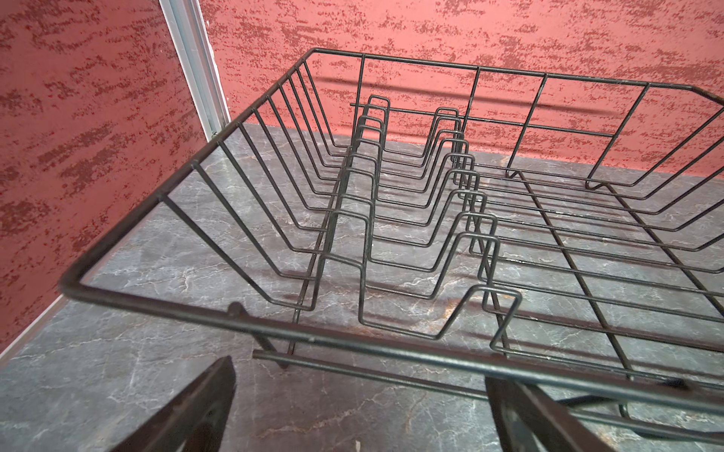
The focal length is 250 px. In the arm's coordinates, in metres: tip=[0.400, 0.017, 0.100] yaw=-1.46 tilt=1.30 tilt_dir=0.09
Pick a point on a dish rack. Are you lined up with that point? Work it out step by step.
Dish rack: pixel (566, 262)
Going straight down, the gripper lands at: (359, 367)
Error right in the picture ≈ 0.215 m
Error up in the picture ≈ 0.128 m
Picture right, in the arm's axes = (cos(yaw), sin(yaw)) = (cos(-1.46), sin(-1.46)) = (0.111, -0.994)
Picture up, in the arm's axes = (-sin(yaw), cos(yaw)) = (0.994, 0.111)
Move = error right · picture right + error up · picture up = 0.215 · (0.111, -0.994) + 0.128 · (0.994, 0.111) = (0.151, -0.200) m
New position = tip + move = (0.400, 0.017) + (0.151, -0.200) = (0.551, -0.183) m
Length of the move = √(0.151² + (-0.200)²) = 0.251 m
Lined up (within 0.02 m)? 0.251 ≥ 0.02, so no
